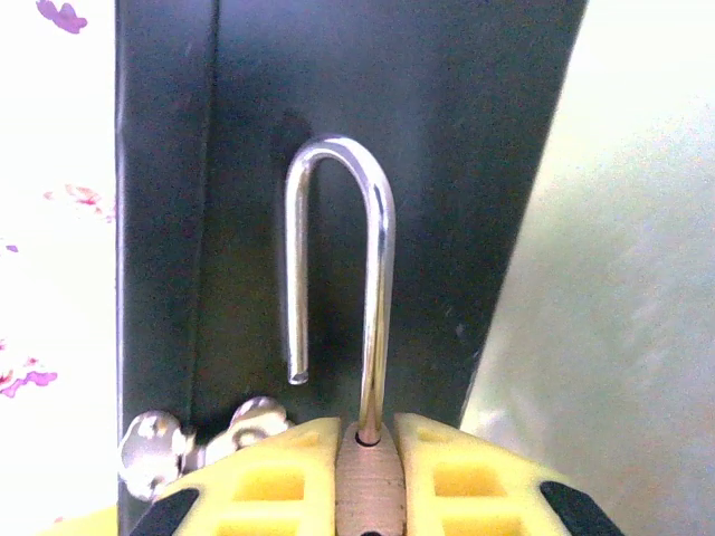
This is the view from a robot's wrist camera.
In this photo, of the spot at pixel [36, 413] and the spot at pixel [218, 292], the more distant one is the spot at pixel [36, 413].
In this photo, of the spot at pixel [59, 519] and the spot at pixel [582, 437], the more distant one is the spot at pixel [59, 519].
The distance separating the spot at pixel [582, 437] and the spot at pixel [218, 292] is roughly 0.076 m.
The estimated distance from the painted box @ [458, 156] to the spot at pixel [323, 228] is 0.032 m.
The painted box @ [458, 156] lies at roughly 0.090 m from the camera.
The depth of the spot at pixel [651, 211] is 0.073 m.
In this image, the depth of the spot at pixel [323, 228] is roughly 0.087 m.
